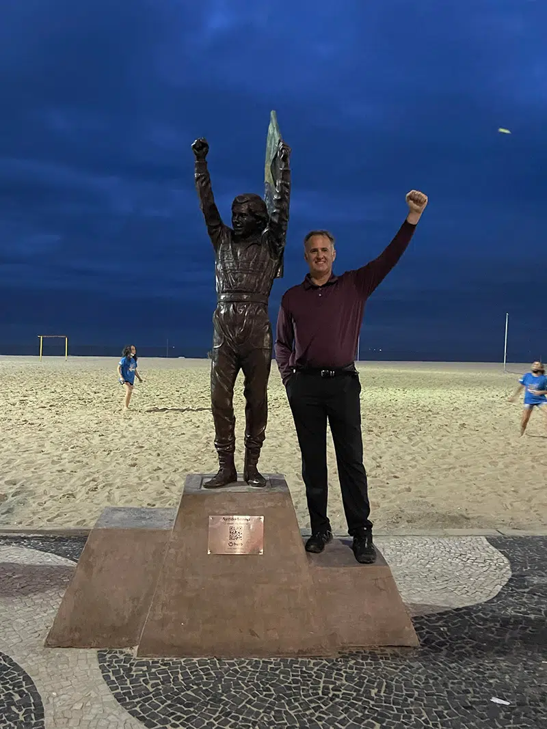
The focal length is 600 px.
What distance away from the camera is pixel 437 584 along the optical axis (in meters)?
4.06

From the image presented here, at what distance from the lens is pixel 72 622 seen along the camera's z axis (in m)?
3.21

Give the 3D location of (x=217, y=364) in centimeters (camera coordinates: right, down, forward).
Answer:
(-32, 0, 346)

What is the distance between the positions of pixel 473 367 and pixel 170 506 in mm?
33630

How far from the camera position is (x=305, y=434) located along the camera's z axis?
339 centimetres

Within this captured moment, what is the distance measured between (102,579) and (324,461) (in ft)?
4.56

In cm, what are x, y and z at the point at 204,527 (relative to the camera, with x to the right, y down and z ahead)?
(-37, 88, 322)

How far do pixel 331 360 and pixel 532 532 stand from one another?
3133 millimetres

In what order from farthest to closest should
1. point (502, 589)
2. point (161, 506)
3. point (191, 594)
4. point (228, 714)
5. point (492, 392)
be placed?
point (492, 392) → point (161, 506) → point (502, 589) → point (191, 594) → point (228, 714)

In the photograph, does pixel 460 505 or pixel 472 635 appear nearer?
pixel 472 635

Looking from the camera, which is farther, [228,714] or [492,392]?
[492,392]

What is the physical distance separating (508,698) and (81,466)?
19.0 feet

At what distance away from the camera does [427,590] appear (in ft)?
13.0

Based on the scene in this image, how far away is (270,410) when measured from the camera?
1229cm

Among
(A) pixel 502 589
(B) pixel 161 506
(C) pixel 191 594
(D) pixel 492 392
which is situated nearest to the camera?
(C) pixel 191 594

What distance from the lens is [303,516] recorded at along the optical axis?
18.7 ft

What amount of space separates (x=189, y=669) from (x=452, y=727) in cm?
124

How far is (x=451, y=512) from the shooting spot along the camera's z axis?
19.7 ft

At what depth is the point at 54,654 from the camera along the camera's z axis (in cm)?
307

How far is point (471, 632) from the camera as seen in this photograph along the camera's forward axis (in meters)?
3.37

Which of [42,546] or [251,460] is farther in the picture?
[42,546]

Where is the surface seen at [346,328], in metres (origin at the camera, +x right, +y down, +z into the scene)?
(0.40, -0.20, 3.28)

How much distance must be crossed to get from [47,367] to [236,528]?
80.3 feet
